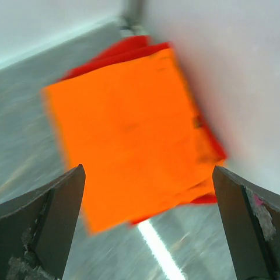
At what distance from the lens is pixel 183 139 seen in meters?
0.337

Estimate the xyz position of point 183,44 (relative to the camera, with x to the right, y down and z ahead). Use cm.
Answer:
(6.9, -15.1, 35.6)

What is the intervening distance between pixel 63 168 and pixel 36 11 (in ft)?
0.732

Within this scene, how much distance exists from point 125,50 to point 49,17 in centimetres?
12.0

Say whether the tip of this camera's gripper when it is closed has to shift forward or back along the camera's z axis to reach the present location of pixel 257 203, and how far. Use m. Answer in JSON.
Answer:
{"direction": "back", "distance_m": 0.062}

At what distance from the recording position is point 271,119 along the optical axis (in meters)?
0.255

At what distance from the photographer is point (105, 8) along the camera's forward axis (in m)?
0.377

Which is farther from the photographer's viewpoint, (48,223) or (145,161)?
(145,161)

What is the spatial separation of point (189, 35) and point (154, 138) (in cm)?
15.9

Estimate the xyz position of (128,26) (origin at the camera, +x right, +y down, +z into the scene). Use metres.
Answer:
(-0.021, -0.208, 0.417)

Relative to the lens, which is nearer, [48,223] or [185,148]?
[48,223]

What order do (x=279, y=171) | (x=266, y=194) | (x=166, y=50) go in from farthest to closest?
(x=166, y=50) > (x=279, y=171) > (x=266, y=194)

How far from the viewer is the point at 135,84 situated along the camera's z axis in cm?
34.9

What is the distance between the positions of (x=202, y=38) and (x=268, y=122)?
141 mm

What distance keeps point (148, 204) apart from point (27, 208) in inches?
9.93

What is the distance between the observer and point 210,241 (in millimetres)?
355

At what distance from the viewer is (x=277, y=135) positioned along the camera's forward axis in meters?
0.258

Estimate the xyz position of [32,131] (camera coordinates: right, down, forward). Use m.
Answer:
(-0.166, -0.014, 0.361)

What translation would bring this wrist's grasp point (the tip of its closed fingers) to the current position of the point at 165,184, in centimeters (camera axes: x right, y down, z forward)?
(3.0, 4.2, 17.5)

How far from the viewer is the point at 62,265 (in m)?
0.114

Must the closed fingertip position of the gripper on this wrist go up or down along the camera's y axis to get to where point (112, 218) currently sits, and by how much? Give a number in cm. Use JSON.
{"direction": "down", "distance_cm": 8.6}

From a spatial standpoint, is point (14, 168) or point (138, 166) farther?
point (14, 168)

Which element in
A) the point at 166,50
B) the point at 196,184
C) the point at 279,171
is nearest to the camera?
the point at 279,171

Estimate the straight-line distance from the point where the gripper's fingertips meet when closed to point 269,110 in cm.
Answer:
18.3

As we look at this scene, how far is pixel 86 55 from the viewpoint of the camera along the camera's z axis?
39.3cm

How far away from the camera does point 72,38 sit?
0.394 meters

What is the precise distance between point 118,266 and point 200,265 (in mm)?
127
